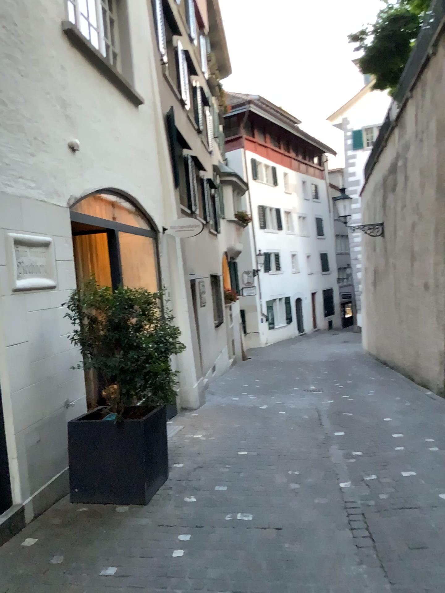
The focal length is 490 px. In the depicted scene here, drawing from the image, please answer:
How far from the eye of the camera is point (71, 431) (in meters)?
3.73

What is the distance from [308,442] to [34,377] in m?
2.74

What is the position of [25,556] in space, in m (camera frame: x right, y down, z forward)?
(-1.13, 1.54, 2.84)

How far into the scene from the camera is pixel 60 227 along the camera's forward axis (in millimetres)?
4070

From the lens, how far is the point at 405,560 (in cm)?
260

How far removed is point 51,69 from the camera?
4105mm

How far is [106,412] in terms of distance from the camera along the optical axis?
377 centimetres

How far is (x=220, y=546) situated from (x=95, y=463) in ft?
4.11

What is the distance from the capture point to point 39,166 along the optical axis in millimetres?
3781

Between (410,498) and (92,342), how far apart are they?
98.7 inches

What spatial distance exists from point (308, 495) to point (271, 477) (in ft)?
1.60

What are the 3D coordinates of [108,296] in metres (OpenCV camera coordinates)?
(-0.82, 0.05, 3.59)

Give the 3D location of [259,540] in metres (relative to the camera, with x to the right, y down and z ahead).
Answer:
(0.23, 1.49, 2.94)

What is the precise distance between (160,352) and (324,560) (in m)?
1.89

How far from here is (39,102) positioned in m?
3.84

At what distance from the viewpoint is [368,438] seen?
4863mm

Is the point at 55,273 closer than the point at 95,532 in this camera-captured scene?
No

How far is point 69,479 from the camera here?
3.73 meters

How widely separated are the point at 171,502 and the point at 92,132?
3501mm
